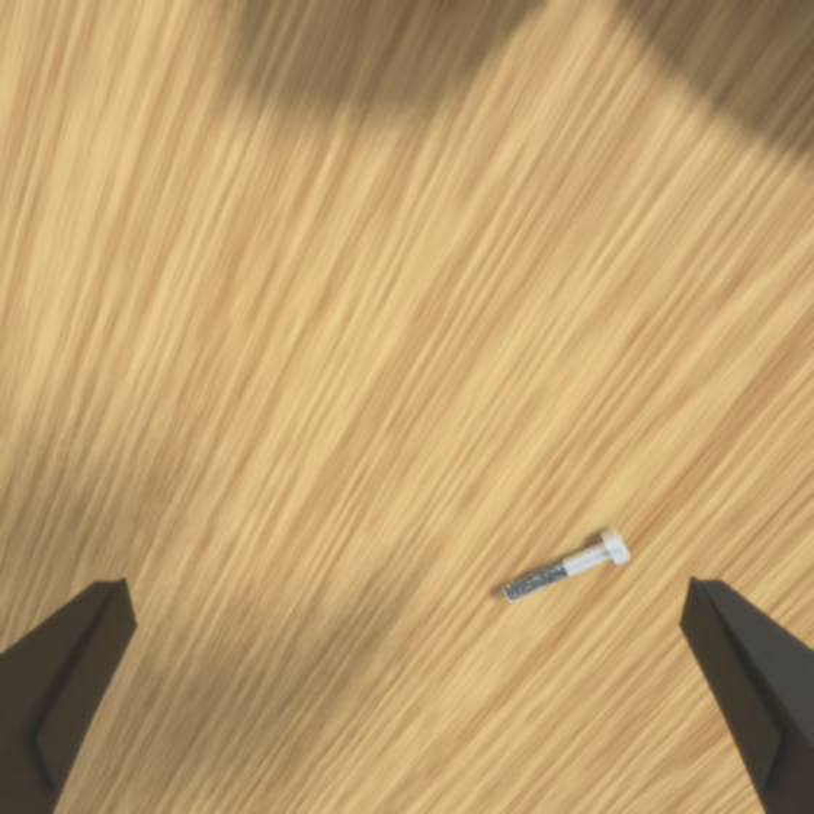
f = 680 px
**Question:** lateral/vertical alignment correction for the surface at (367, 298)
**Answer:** Left by 1.0 cm and up by 2.0 cm

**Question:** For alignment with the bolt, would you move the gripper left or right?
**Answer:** Right

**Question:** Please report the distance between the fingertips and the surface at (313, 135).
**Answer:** Around 10.2 cm

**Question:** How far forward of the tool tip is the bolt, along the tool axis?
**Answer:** Around 6.9 cm

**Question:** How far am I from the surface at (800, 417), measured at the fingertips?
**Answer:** Around 12.4 cm

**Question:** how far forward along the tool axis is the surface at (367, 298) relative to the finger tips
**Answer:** Around 8.1 cm

